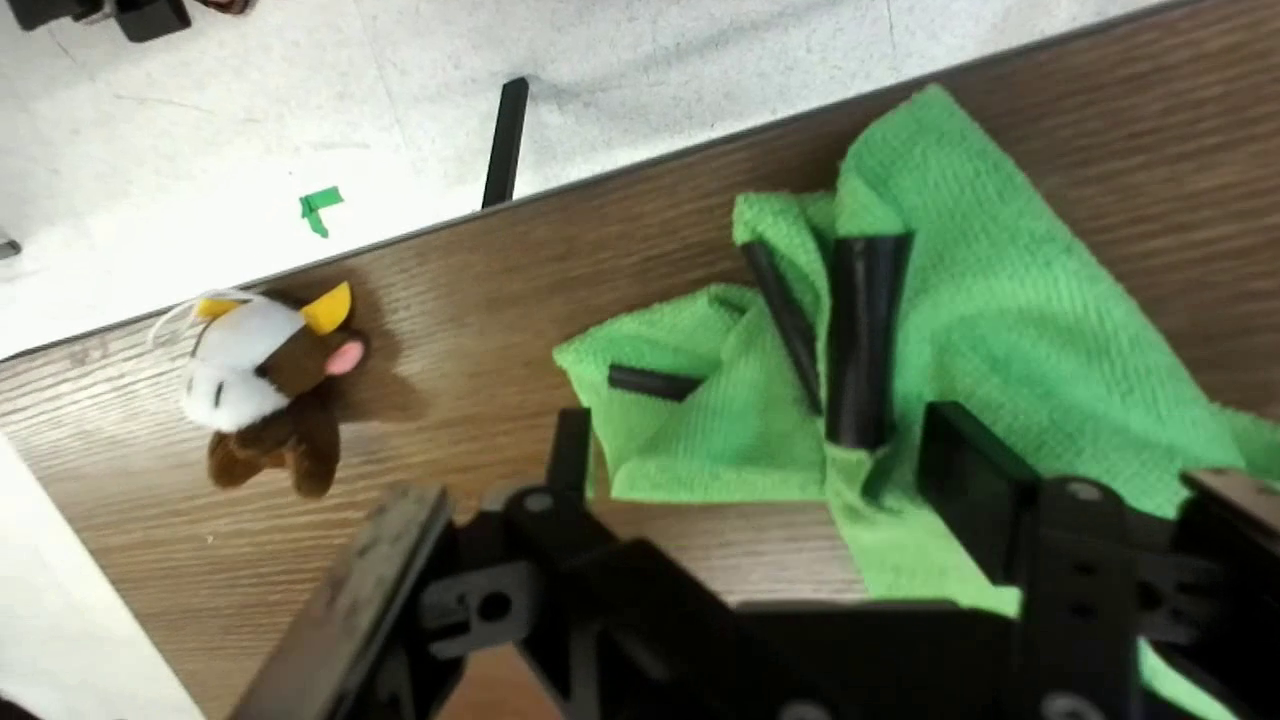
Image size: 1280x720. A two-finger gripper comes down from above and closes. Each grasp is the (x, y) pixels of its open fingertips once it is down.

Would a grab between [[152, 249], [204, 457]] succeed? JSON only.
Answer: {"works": false, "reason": "misses"}

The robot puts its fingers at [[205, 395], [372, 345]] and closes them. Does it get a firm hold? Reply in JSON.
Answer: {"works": true}

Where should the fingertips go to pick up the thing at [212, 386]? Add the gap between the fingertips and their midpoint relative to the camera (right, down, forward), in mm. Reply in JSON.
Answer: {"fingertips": [[224, 265], [336, 483]], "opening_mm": 82, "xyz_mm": [-119, 6, 244]}

